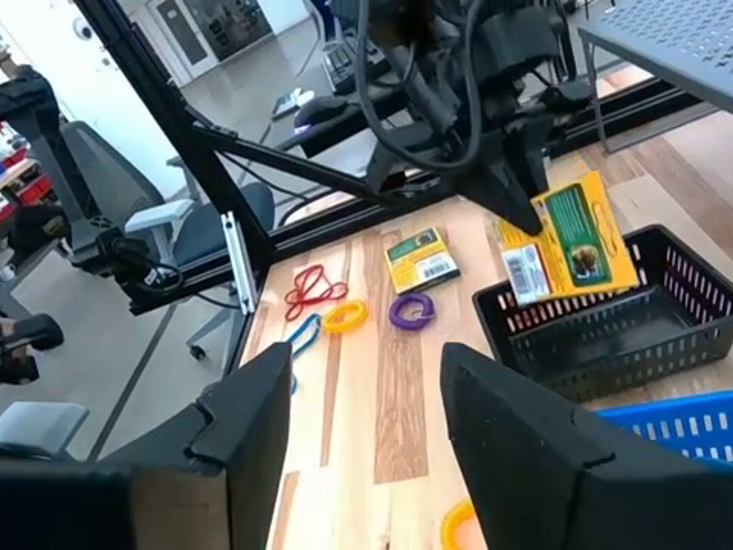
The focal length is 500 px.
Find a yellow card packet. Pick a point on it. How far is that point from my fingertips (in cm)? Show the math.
Where the fingertips would meet: at (367, 361), depth ≈ 10.9 cm
Yellow card packet: at (568, 262), depth ≈ 32.0 cm
Ahead = object depth - fingertip depth = 32.0 - 10.9 = 21.1 cm
Right of the fingertips ≈ 15.1 cm
Down from the fingertips ≈ -2.8 cm
Straight-line distance = √(ahead² + right² + down²) = √(21.1² + 15.1² + (-2.8)²) = 26.1 cm
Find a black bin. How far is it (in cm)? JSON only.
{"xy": [596, 344], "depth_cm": 39.3}
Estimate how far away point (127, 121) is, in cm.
377.8
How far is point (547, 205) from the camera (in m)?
0.326
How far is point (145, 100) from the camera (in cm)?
63.8
